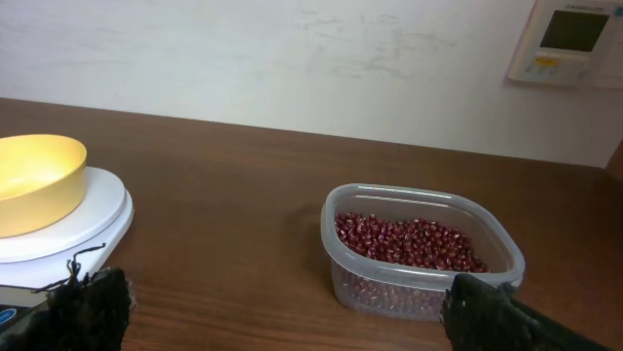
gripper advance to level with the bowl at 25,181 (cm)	23.0
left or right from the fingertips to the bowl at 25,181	left
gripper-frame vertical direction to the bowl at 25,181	down
